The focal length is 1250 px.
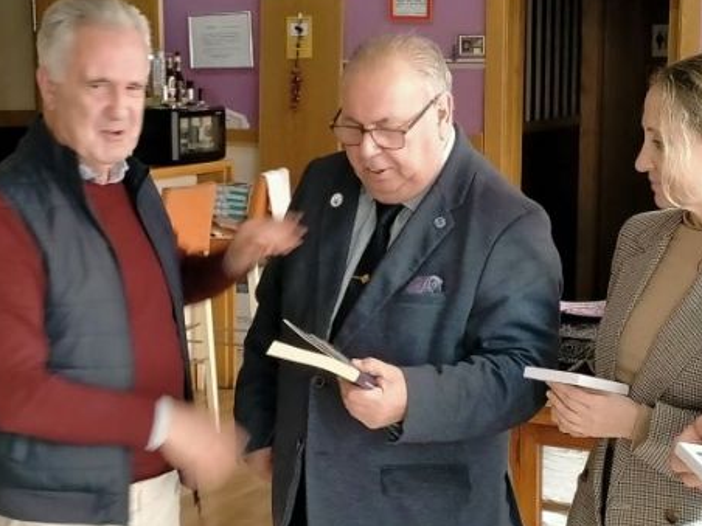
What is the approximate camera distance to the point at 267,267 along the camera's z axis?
252cm

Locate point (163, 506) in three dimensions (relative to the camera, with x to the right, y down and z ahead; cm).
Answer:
(-35, 46, 235)

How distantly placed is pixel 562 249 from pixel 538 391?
21.9ft

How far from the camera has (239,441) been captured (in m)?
2.45

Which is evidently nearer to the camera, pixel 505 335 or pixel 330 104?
pixel 505 335

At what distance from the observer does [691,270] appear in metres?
2.20

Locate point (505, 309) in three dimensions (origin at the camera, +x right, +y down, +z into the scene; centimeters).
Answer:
(27, 8, 219)

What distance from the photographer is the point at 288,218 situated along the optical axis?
2.44 meters

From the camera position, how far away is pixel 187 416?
2.13m

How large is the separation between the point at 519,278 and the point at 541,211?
0.16 m

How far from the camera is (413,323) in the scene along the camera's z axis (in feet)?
7.25

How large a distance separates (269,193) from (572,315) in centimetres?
241

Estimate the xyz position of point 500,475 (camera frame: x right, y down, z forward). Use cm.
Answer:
(28, 40, 232)

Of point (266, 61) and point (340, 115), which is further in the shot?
point (266, 61)

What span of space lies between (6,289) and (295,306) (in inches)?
23.1

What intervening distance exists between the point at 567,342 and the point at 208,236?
2665mm

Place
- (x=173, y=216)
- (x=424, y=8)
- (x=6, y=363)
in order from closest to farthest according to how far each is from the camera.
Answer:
(x=6, y=363), (x=173, y=216), (x=424, y=8)

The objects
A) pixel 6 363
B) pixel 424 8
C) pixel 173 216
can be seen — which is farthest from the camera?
pixel 424 8

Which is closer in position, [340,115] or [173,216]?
[340,115]

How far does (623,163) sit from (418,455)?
6.97 meters

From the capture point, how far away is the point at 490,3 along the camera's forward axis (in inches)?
286

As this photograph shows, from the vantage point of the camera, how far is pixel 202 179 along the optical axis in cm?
746

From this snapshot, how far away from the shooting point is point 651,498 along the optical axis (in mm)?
2200
